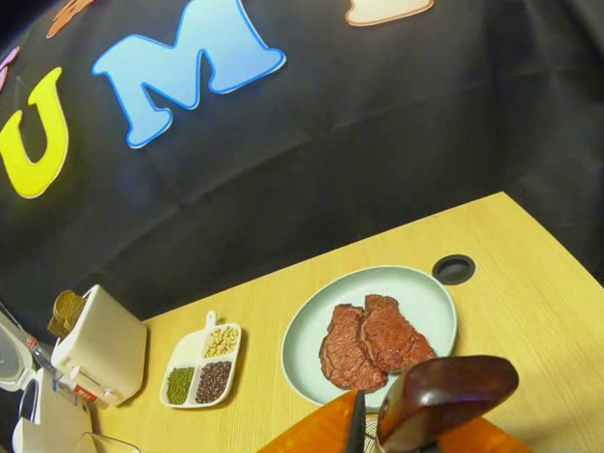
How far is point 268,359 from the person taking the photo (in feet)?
1.192

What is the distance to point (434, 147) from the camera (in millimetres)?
498

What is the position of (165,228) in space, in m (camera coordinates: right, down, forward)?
(-0.295, -0.003, 0.616)

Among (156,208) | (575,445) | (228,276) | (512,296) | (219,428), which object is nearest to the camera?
(575,445)

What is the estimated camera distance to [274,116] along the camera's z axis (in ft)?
1.660

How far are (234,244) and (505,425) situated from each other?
57.1 cm

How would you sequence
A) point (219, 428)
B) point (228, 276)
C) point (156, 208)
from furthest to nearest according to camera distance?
point (228, 276) > point (156, 208) > point (219, 428)

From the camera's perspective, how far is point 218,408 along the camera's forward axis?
326mm

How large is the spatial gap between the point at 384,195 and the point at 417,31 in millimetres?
355

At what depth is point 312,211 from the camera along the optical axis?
0.584m

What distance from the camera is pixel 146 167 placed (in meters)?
0.557

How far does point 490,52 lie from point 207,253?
2.308ft

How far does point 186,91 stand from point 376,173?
400 millimetres

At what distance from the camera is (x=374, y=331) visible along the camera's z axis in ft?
0.954

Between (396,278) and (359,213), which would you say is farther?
(359,213)

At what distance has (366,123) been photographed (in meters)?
0.497

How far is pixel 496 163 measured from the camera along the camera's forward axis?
491 millimetres

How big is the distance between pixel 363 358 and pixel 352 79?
0.468 m

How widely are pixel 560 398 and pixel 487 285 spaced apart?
0.173 metres

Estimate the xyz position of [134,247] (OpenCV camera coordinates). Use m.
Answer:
(-0.391, 0.038, 0.636)

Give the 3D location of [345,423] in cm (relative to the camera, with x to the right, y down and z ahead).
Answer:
(1.2, 8.7, 9.8)

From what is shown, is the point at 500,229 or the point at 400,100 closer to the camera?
the point at 500,229
